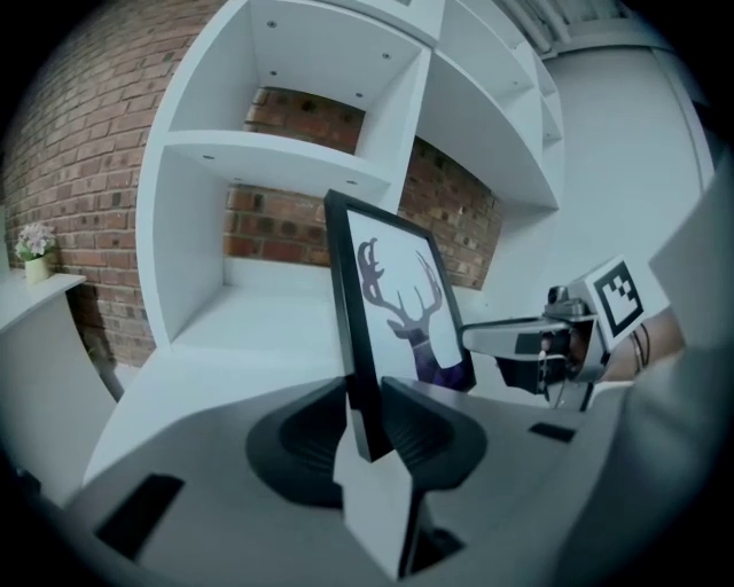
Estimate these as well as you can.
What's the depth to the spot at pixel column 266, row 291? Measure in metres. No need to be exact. 0.37 m.
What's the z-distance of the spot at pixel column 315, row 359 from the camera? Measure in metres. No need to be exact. 0.23 m.
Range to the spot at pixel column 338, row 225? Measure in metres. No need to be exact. 0.12 m.
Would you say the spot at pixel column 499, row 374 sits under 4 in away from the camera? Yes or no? No.
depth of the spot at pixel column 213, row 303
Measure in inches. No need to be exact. 10 in.
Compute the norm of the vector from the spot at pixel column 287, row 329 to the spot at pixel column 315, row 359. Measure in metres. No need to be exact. 0.08 m.
